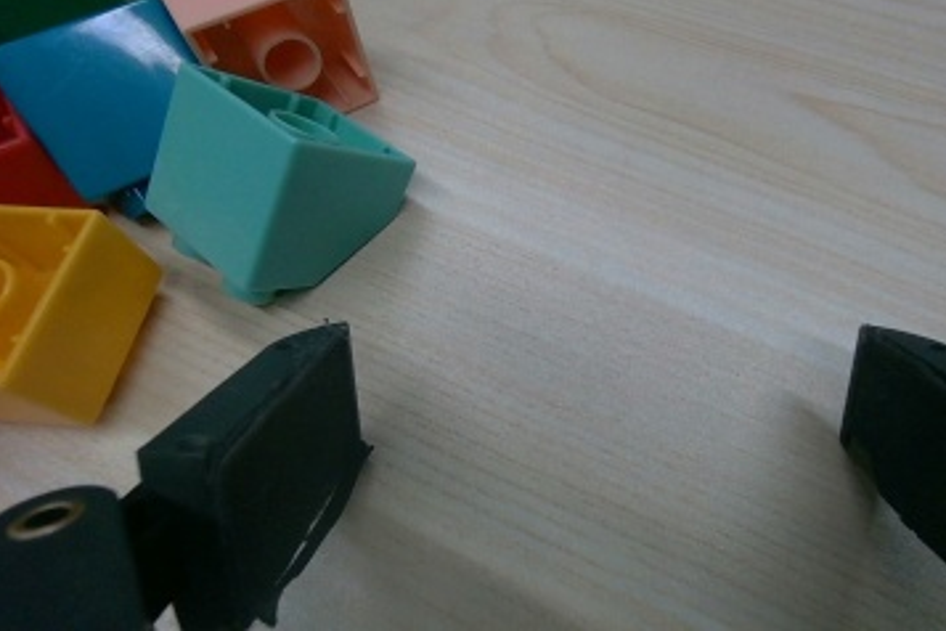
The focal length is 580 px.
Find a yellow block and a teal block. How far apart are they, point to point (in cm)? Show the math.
Yellow block: pixel (72, 274), depth ~ 9.1 cm
Teal block: pixel (279, 184), depth ~ 9.4 cm
Gap across the image ~ 3.5 cm
Depth gap = 9.4 - 9.1 = 0.3 cm
Total distance = sqrt(gap across the image**2 + depth gap**2) = sqrt(3.5**2 + 0.3**2) = 3.5 cm
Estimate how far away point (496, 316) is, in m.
0.113
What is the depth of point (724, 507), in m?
0.096
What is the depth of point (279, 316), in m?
0.113
